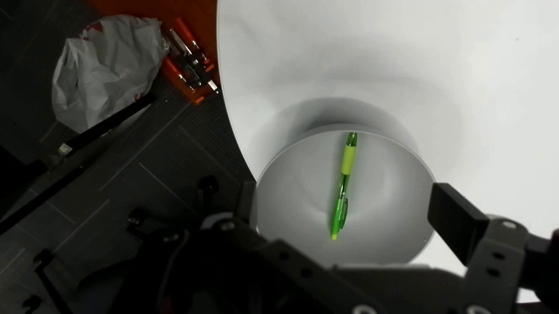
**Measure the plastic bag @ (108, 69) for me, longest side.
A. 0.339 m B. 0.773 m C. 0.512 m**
A

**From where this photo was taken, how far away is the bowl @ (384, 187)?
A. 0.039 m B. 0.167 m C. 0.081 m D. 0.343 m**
D

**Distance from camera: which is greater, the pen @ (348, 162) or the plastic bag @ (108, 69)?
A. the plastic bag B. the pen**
A

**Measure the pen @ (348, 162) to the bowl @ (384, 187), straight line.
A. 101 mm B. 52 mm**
B

